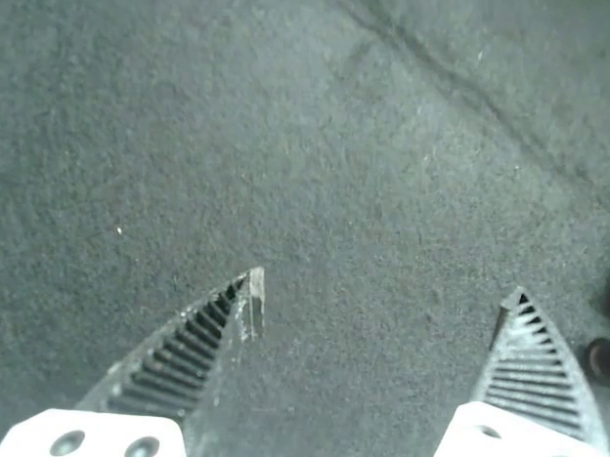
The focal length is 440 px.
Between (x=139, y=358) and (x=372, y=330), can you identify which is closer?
(x=139, y=358)

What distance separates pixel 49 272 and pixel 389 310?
113 millimetres

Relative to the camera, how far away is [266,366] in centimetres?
14.7

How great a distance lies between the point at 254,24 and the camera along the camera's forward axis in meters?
0.164

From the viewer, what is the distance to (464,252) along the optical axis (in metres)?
0.169

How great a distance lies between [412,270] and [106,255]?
0.345 feet

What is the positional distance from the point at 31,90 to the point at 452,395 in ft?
0.581

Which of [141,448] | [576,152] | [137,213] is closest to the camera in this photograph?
[141,448]

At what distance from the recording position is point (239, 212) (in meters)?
0.153

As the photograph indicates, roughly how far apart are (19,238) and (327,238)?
0.326ft

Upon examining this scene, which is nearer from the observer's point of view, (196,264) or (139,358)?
(139,358)

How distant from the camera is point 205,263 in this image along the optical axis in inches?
5.83

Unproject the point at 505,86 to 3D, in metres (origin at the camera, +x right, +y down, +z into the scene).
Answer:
(0.082, -0.058, 0.184)

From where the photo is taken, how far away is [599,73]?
0.196 m

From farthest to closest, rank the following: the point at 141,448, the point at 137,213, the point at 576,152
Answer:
the point at 576,152 → the point at 137,213 → the point at 141,448

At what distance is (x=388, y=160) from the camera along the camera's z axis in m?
0.167

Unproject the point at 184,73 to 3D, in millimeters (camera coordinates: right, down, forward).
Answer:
(-42, -54, 155)

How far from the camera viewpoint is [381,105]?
170 mm

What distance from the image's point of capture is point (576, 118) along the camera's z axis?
0.189 meters

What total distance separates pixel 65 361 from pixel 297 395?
7.4 centimetres

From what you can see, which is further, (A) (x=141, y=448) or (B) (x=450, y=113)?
(B) (x=450, y=113)

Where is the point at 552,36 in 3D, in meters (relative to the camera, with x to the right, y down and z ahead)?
(0.107, -0.083, 0.193)
